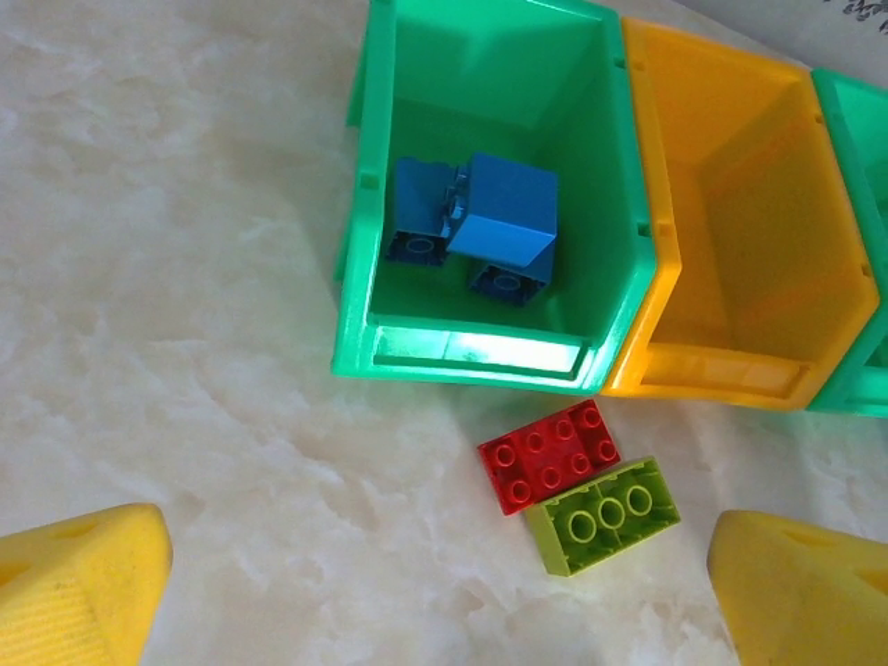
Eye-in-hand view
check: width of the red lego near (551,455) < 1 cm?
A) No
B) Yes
A
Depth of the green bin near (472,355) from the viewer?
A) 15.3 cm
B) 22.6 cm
B
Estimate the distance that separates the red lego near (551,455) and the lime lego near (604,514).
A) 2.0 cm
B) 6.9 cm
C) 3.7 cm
C
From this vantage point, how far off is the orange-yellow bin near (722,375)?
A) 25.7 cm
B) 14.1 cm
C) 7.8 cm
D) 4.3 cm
A
